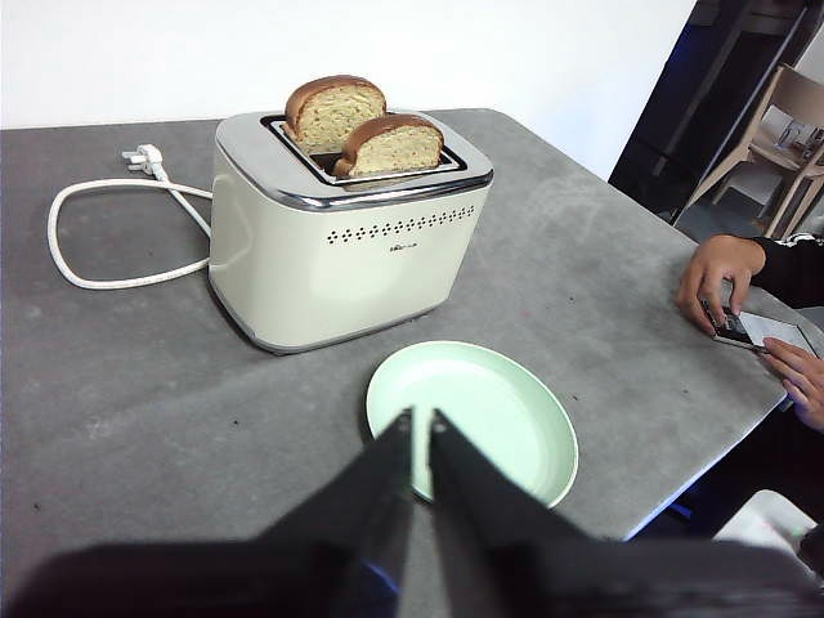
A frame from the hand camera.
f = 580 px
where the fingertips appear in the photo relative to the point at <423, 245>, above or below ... below
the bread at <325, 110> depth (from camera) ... 51.6 centimeters
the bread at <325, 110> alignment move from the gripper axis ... left: 8.5 centimeters; up: 5.6 centimeters
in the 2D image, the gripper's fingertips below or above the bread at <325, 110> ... below
